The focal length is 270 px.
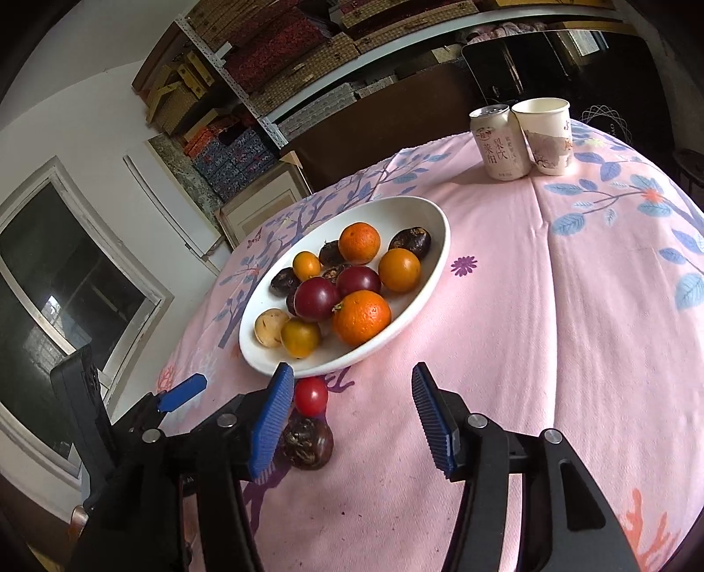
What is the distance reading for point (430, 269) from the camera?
22.8cm

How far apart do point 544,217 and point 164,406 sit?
0.401 m

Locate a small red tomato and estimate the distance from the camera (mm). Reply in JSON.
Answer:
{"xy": [311, 396], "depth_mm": 199}

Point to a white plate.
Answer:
[440, 247]

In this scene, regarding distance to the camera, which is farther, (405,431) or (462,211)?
(462,211)

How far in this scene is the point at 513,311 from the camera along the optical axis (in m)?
0.171

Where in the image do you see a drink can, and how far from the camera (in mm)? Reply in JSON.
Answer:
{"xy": [500, 143], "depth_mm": 240}

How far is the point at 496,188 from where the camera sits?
0.278 m

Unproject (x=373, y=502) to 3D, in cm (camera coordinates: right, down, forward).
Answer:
(1.3, 12.7, 13.6)

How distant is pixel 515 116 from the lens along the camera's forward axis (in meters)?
0.217

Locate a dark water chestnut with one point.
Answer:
[307, 442]

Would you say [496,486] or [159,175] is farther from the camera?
[159,175]

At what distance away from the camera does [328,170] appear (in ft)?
3.735

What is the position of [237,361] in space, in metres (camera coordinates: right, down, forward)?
(-0.152, 0.079, 0.326)

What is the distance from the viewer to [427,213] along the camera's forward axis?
0.268 m

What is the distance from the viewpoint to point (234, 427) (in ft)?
0.233

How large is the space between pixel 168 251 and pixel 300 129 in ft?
3.065

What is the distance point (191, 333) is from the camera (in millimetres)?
467

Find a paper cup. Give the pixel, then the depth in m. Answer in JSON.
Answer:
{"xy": [548, 134], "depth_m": 0.191}

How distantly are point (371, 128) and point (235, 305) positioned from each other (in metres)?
0.929

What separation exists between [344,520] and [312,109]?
1330 mm

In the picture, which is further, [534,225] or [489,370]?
[534,225]
